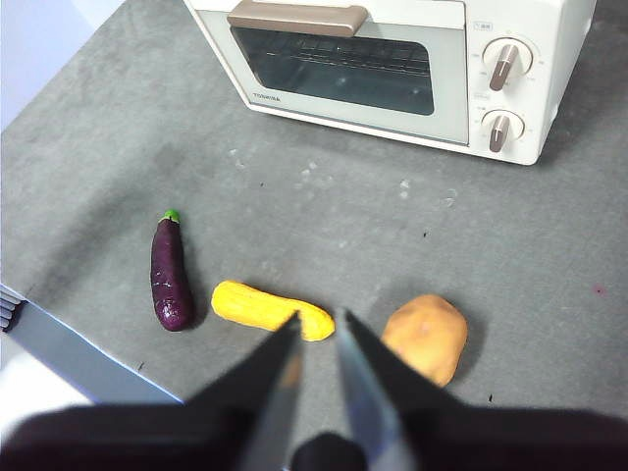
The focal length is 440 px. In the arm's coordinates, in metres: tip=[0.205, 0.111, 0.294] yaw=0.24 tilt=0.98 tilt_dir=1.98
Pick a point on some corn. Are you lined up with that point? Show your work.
Corn: at (260, 307)
Spot straight below the gripper: (400, 453)
Error right in the image ≈ -0.121 m
Error up in the image ≈ 0.125 m
Image right, in the arm's axes = (cos(yaw), sin(yaw)) = (cos(0.24), sin(0.24)) = (0.971, 0.238)
Image up, in the arm's axes = (-sin(yaw), cos(yaw)) = (-0.238, 0.971)
Move = error right × image right + error up × image up = -0.121 × (0.971, 0.238) + 0.125 × (-0.238, 0.971) = (-0.147, 0.093) m
New position = tip + move = (0.205, 0.111) + (-0.147, 0.093) = (0.058, 0.204) m
Distance to move = √((-0.147)² + 0.093²) = 0.174 m
Lined up (within 0.02 m)? 0.174 ≥ 0.02, so no
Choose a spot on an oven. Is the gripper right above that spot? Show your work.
Oven: at (412, 69)
Spot straight below the gripper: (400, 453)
Error right in the image ≈ 0.049 m
Error up in the image ≈ 0.295 m
Image right, in the arm's axes = (cos(yaw), sin(yaw)) = (cos(0.24), sin(0.24)) = (0.971, 0.238)
Image up, in the arm's axes = (-sin(yaw), cos(yaw)) = (-0.238, 0.971)
Move = error right × image right + error up × image up = 0.049 × (0.971, 0.238) + 0.295 × (-0.238, 0.971) = (-0.023, 0.298) m
New position = tip + move = (0.205, 0.111) + (-0.023, 0.298) = (0.182, 0.409) m
Distance to move = √((-0.023)² + 0.298²) = 0.299 m
Lined up (within 0.02 m)? 0.299 ≥ 0.02, so no
